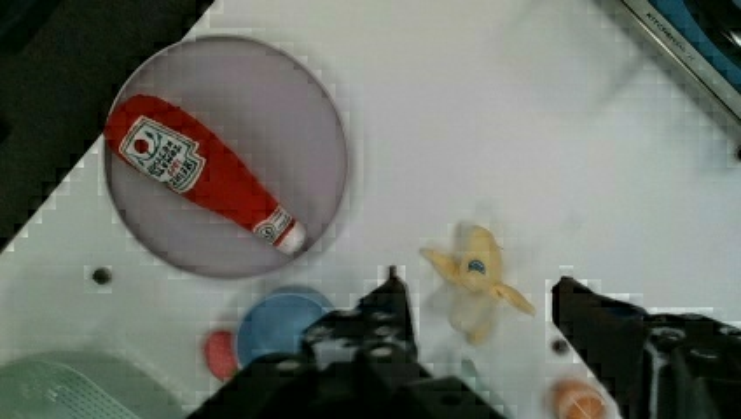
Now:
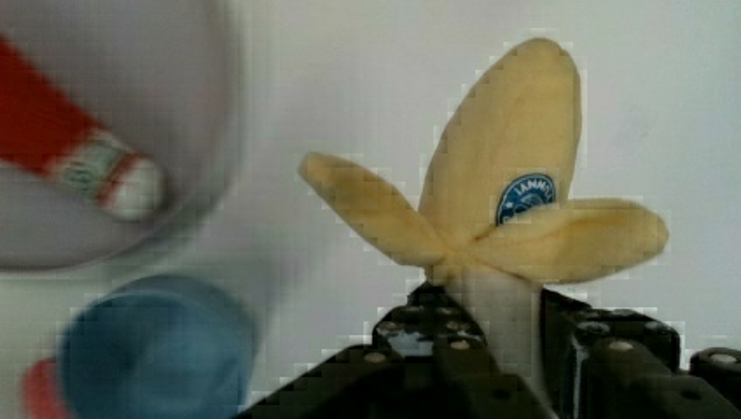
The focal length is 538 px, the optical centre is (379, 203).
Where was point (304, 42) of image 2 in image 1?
[276, 18]
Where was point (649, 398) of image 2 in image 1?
on the gripper
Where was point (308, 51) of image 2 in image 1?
[278, 23]
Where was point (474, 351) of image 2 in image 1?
on the gripper
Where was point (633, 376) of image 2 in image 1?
on the gripper
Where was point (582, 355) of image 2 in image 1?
on the gripper
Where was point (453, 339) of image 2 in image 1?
on the gripper
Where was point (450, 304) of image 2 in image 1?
on the gripper
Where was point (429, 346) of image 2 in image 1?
on the gripper
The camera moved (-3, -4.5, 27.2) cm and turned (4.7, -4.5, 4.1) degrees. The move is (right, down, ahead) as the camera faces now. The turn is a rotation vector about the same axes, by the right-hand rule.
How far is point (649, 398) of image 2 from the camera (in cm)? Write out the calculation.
Match in image 1: it moves with the camera, so can't triangulate
Estimated depth ≈ 9.2 cm
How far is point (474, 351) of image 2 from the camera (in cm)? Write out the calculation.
Match in image 1: it moves with the camera, so can't triangulate
Estimated depth ≈ 11.3 cm
